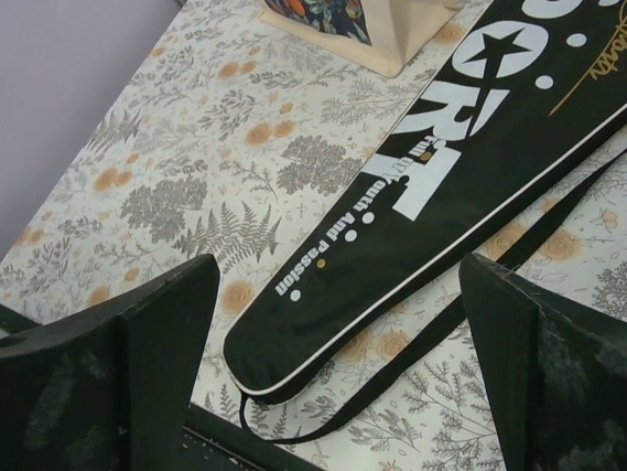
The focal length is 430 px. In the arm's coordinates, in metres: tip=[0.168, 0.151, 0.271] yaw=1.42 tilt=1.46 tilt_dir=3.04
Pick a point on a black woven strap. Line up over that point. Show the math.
Black woven strap: pixel (450, 319)
Going straight down, the gripper lands at: (464, 397)
Gap right in the picture ≈ -0.003 m
Gap up in the picture ≈ 0.065 m
Picture right, in the arm's axes = (cos(yaw), sin(yaw)) = (cos(1.42), sin(1.42)) = (0.150, 0.989)
Picture up, in the arm's axes = (-sin(yaw), cos(yaw)) = (-0.989, 0.150)
Move = gap right · picture right + gap up · picture up = -0.003 · (0.150, 0.989) + 0.065 · (-0.989, 0.150) = (-0.065, 0.007) m
Target = tip + move = (0.168, 0.151) + (-0.065, 0.007) = (0.103, 0.158) m
Distance to move = √((-0.065)² + 0.007²) = 0.065 m
Already lined up (within 0.02 m)? 0.065 ≥ 0.02, so no
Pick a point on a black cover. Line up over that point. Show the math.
Black cover: pixel (582, 40)
Going straight down, the gripper lands at: (464, 397)
Gap right in the picture ≈ 0.177 m
Gap up in the picture ≈ 0.323 m
Picture right, in the arm's axes = (cos(yaw), sin(yaw)) = (cos(1.42), sin(1.42)) = (0.150, 0.989)
Picture up, in the arm's axes = (-sin(yaw), cos(yaw)) = (-0.989, 0.150)
Move = gap right · picture right + gap up · picture up = 0.177 · (0.150, 0.989) + 0.323 · (-0.989, 0.150) = (-0.293, 0.224) m
Target = tip + move = (0.168, 0.151) + (-0.293, 0.224) = (-0.125, 0.375) m
Distance to move = √((-0.293)² + 0.224²) = 0.369 m
Already lined up (within 0.02 m)? 0.369 ≥ 0.02, so no
